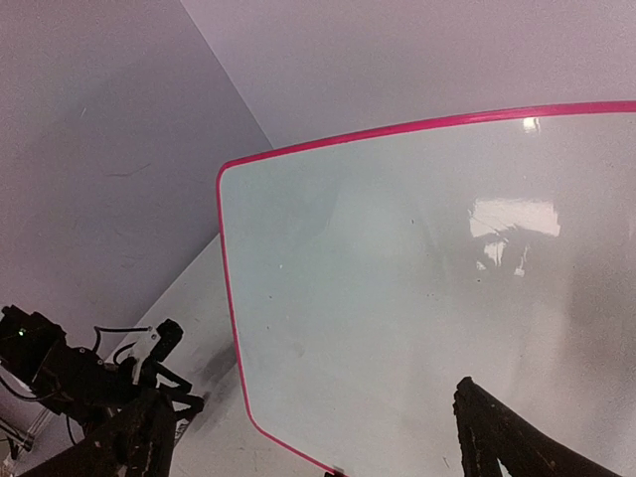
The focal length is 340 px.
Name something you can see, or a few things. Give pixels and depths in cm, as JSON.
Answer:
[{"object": "tabletop", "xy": [200, 309], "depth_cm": 65.2}, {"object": "whiteboard", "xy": [417, 279], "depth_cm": 20.5}]

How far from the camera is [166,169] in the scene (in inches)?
31.14

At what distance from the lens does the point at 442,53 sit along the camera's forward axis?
1.579 ft

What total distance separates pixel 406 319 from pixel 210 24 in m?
0.87

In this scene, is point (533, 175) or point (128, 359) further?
point (128, 359)

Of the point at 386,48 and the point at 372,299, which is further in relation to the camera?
the point at 386,48

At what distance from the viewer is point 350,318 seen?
0.800 feet

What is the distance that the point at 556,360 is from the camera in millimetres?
147

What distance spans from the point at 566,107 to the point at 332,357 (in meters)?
0.23

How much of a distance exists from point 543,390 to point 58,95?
2.989ft

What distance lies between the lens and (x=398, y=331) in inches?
8.59

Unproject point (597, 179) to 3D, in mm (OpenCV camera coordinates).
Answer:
(139, -29, 124)

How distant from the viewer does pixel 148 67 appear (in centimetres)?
71.2

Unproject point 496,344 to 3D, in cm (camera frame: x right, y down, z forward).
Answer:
(10.8, 6.1, 17.3)

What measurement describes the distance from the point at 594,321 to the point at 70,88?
913mm

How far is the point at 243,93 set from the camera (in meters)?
0.89

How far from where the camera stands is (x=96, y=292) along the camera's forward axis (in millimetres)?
697

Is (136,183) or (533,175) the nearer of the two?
(533,175)
